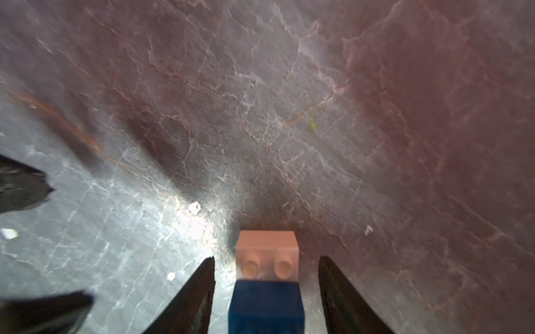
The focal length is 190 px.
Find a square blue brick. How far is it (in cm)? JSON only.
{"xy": [266, 310], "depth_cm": 7.9}
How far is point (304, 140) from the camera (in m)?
0.108
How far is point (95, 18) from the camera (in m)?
0.103
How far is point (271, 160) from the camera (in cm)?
10.9
